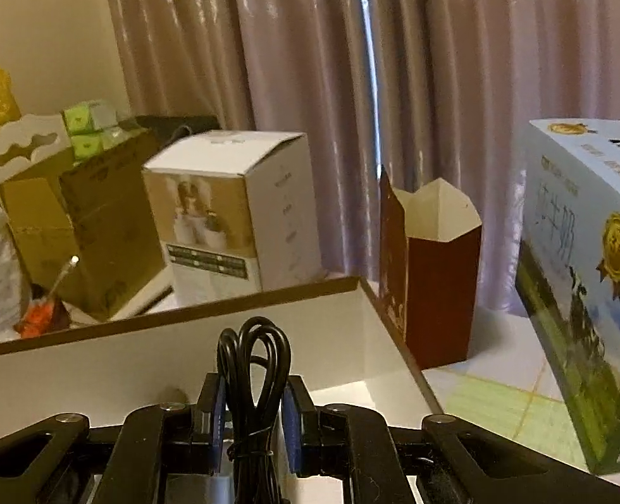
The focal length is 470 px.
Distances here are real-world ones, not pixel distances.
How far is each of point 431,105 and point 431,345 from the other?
97.7 centimetres

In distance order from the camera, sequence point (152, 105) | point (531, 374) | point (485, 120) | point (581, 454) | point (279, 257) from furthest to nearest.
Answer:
point (152, 105), point (485, 120), point (279, 257), point (531, 374), point (581, 454)

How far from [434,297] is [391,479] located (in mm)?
338

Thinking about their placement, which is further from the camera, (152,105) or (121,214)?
(152,105)

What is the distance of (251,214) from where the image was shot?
444 mm

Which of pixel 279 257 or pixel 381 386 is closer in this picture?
pixel 381 386

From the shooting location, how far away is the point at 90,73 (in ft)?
5.461

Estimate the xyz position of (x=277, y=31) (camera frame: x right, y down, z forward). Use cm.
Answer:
(-8.3, -66.3, 131.7)

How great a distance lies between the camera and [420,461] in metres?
0.086

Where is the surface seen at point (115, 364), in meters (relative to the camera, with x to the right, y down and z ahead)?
(-0.161, 0.094, 0.364)

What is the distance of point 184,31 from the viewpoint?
1.525m

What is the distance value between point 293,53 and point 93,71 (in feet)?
2.897

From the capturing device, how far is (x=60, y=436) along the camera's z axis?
7.6 cm

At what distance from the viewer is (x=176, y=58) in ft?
5.274

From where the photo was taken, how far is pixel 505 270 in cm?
133.9

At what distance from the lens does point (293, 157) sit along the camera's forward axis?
1.651 feet

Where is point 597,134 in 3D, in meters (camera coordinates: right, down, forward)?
(0.274, -0.112, 0.379)

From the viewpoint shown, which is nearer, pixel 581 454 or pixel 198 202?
pixel 581 454

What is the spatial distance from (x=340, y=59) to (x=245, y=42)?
0.318 metres

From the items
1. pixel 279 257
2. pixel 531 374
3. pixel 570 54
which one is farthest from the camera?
pixel 570 54

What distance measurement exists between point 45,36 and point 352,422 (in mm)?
1884

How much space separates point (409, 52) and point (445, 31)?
0.384 ft

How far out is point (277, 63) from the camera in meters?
1.377
